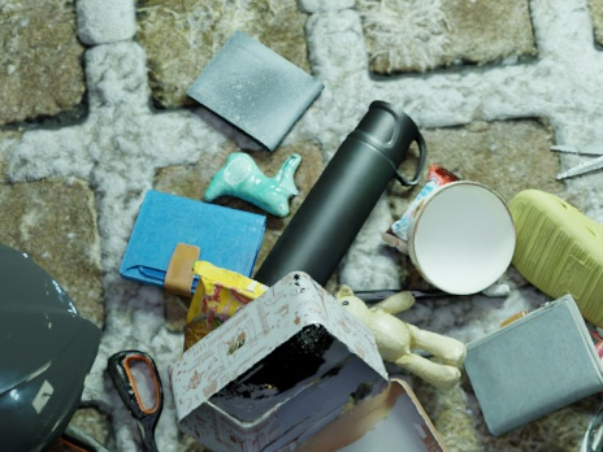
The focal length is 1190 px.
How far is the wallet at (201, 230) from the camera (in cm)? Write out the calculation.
Edges: (130, 232), (255, 261)
Real span across the view ≈ 13.3 cm
Span in the image = √((255 − 130)² + (261 − 232)²) = 128 px
Distance = focal length × real span / span in the image = 1190 × 13.3 / 128 = 123.6 cm
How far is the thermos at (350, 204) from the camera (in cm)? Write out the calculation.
Edges: (402, 110), (272, 285)
Real span across the view ≈ 22.6 cm
Span in the image = √((402 − 272)² + (285 − 110)²) = 218 px
Distance = focal length × real span / span in the image = 1190 × 22.6 / 218 = 123.4 cm
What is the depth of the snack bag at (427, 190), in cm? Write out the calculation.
Edges: (447, 168), (390, 246)
Real span across the view ≈ 10.1 cm
Span in the image = √((447 − 390)² + (246 − 168)²) = 97 px
Distance = focal length × real span / span in the image = 1190 × 10.1 / 97 = 123.9 cm
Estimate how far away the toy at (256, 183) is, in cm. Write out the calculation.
Edges: (204, 192), (298, 192)
Real span across the view ≈ 9.9 cm
Span in the image = 298 − 204 = 94 px
Distance = focal length × real span / span in the image = 1190 × 9.9 / 94 = 125.3 cm
